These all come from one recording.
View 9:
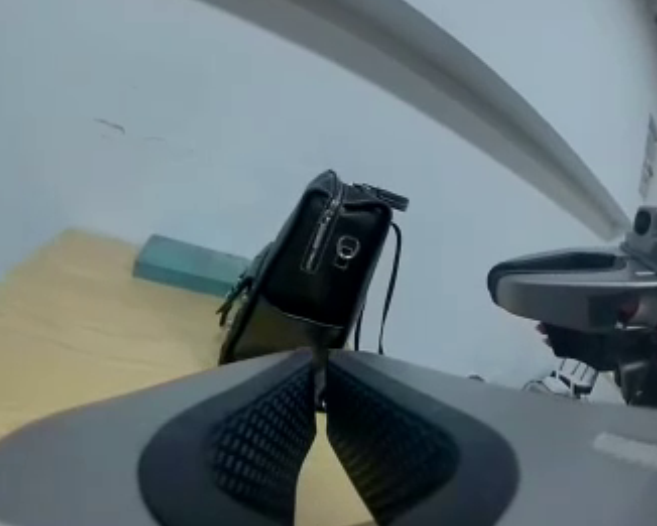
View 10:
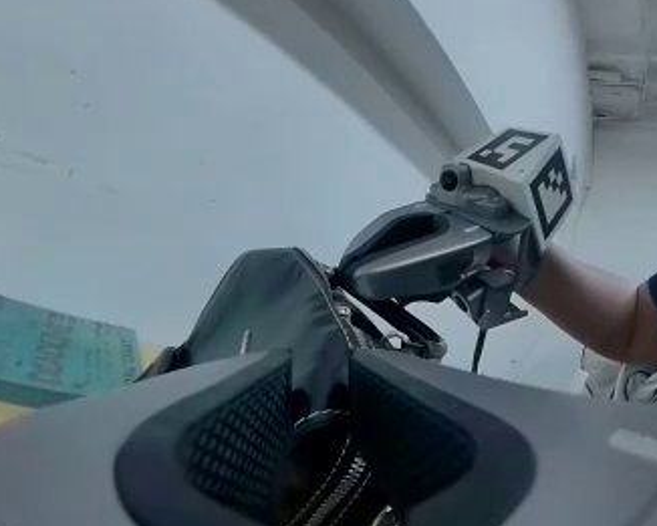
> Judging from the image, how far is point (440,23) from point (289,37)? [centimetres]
~30.5 cm
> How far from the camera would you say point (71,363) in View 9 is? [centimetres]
~28.6 cm
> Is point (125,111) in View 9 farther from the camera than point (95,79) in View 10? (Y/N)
Y
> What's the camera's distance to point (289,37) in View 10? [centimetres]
~42.9 cm
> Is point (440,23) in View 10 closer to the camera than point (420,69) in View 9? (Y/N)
Y
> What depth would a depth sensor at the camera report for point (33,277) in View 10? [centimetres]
~33.5 cm
